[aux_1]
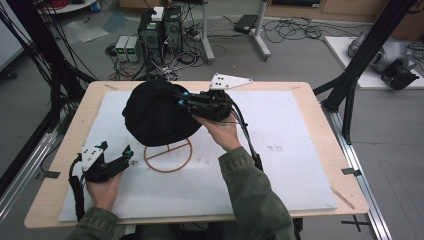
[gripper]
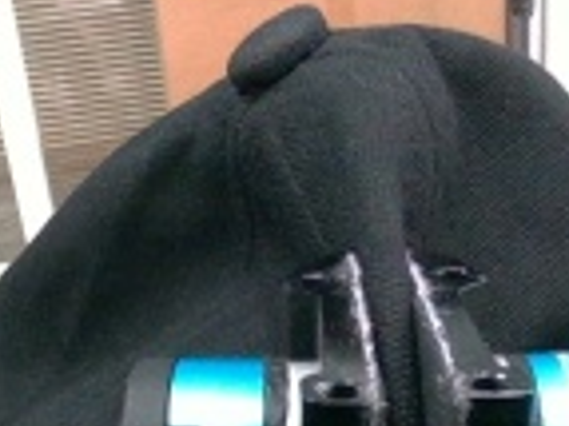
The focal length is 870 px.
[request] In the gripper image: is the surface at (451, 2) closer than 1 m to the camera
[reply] No.
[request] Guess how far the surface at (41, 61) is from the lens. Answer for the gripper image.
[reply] 2.21 m.
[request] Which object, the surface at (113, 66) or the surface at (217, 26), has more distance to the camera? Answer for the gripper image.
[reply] The surface at (113, 66).
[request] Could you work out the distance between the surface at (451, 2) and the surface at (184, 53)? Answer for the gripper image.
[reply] 0.57 m.
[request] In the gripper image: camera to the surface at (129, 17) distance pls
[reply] 2.23 m.
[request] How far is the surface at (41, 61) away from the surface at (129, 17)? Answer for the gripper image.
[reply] 0.25 m.
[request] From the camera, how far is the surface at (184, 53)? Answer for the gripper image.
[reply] 1.77 m.
